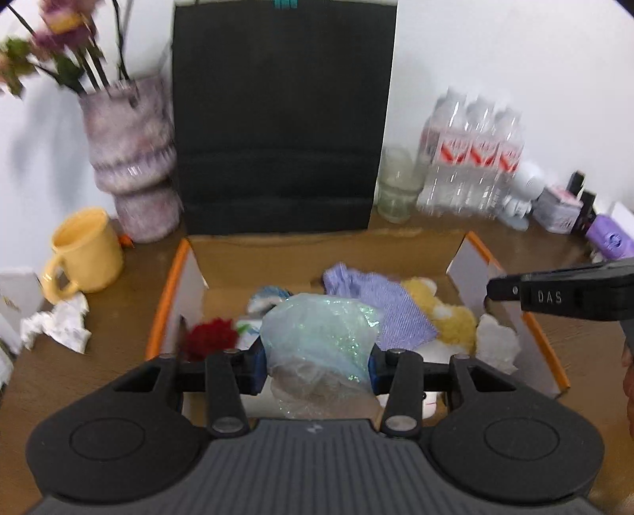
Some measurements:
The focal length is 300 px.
sensor-to-pixel (340, 304) distance ... 12.8 centimeters
pixel (517, 178) z distance from camera ... 46.0 centimeters
pixel (298, 195) observed depth ... 38.5 centimeters
pixel (358, 55) depth ... 27.0 centimeters
pixel (481, 237) depth estimate ... 46.4 centimeters
range offset pixel (425, 323) behind pixel (493, 373) ... 16.2 centimeters
